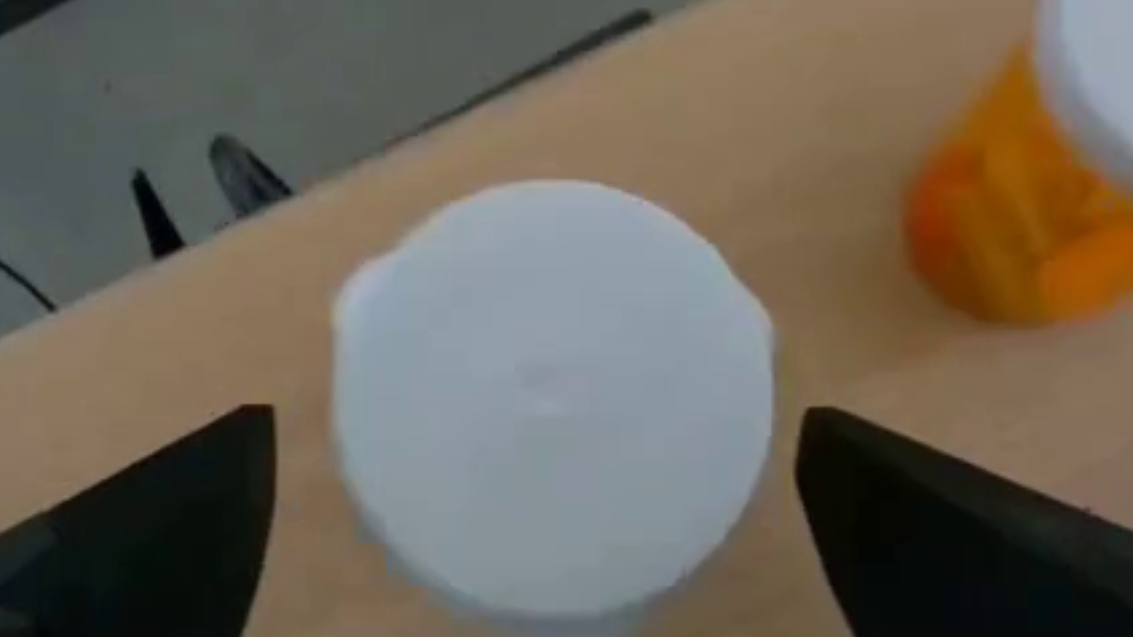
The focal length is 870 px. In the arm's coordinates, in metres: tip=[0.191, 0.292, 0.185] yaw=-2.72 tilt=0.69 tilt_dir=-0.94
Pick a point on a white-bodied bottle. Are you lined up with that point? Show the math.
White-bodied bottle: pixel (550, 405)
Spot straight below the gripper: (557, 455)
Gap right in the picture: about 0.003 m
Gap up in the picture: about -0.001 m
Picture right, in the arm's axes = (cos(yaw), sin(yaw)) = (cos(-2.72), sin(-2.72)) = (-0.912, -0.409)
Picture up, in the arm's axes = (-sin(yaw), cos(yaw)) = (0.409, -0.912)
Move = gap right * picture right + gap up * picture up = 0.003 * (-0.912, -0.409) + (-0.001) * (0.409, -0.912) = (-0.003, 0.000) m
Target = tip + move = (0.191, 0.292) + (-0.003, 0.000) = (0.188, 0.292) m
Length of the move = sqrt((-0.003)^2 + 0.000^2) = 0.003 m
Lined up (within 0.02 m)? 0.003 < 0.02, so yes
